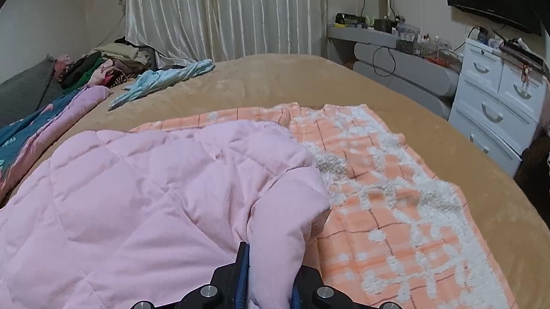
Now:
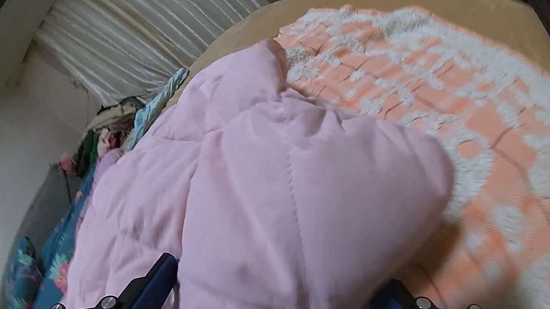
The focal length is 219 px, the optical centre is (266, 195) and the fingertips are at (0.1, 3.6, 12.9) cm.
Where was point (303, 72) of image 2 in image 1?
[330, 188]
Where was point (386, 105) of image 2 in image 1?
[386, 292]
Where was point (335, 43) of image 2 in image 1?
[376, 182]
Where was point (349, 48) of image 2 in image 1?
[383, 195]
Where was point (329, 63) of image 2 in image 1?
[359, 201]
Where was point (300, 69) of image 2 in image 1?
[329, 182]
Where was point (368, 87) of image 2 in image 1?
[380, 260]
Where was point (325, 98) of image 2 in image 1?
[338, 248]
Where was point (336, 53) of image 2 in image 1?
[370, 194]
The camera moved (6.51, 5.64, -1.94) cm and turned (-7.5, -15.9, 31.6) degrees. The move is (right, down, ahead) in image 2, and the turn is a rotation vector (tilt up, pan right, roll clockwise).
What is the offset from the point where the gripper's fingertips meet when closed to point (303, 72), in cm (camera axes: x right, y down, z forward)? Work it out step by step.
In image 1: (330, 188)
Lens distortion: noticeable, but triangulation still works here
Corrected for the turn = (330, 188) rotated by (7.5, 15.9, -31.6) degrees = (379, 102)
Shift in x = 379 - 303 = 76 px
Pixels from centre = 379 - 266 = 113 px
Depth = (focal length * move right - pixels from centre * move ahead) / shift = (219 * 6.51 - 113 * (-1.94)) / 76 = (1425.69 - (-219.22)) / 76 = 1644.91 / 76 = 21.6 cm
Right of the camera ~ 4.2 cm
Down from the camera ~ -13.8 cm
Offset = (right, down, depth) - fingertips = (4.2, -13.8, 21.6) - (0.1, 3.6, 12.9) = (4.1, -17.4, 8.7) cm
Between the fingers? no
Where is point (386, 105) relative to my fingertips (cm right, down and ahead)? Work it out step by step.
In image 1: (386, 292)
Lens distortion: too large to triangulate
Depth ~ 13.5 cm
Right of the camera ~ 8.9 cm
Down from the camera ~ -6.7 cm
Offset = (right, down, depth) - fingertips = (8.9, -6.7, 13.5) - (0.1, 3.6, 12.9) = (8.8, -10.3, 0.6) cm
Between the fingers? no
